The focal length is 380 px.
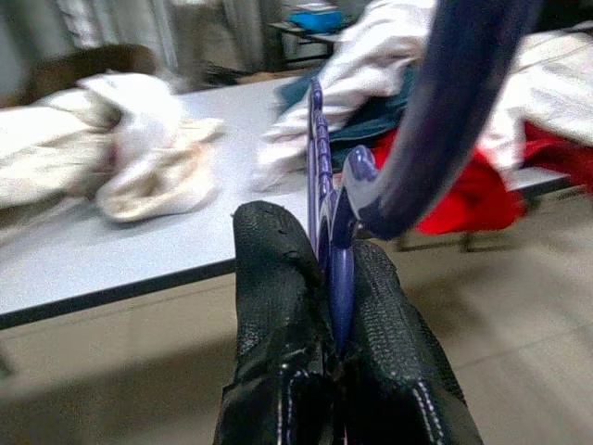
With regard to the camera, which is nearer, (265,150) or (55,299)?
(55,299)

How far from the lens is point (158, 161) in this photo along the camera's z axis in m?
0.379

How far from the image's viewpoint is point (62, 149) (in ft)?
1.424

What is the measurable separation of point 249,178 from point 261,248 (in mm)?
375

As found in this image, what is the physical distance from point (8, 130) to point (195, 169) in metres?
0.235

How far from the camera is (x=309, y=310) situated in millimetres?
62

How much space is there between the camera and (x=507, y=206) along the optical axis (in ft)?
1.105

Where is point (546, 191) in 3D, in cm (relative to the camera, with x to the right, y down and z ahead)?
(25.7, -3.0, 37.5)

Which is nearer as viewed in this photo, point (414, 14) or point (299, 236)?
point (299, 236)

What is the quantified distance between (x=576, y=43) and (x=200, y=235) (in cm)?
58.8

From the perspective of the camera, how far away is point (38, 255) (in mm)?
337

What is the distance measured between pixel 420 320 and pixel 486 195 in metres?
0.323

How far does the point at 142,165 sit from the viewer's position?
0.373 metres

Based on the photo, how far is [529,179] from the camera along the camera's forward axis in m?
0.377

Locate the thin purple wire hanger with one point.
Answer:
(321,200)

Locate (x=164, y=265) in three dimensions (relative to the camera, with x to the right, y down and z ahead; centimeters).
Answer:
(-11.1, 3.8, 31.7)

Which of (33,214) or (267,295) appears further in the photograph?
(33,214)

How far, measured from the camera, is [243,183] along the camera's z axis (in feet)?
1.416
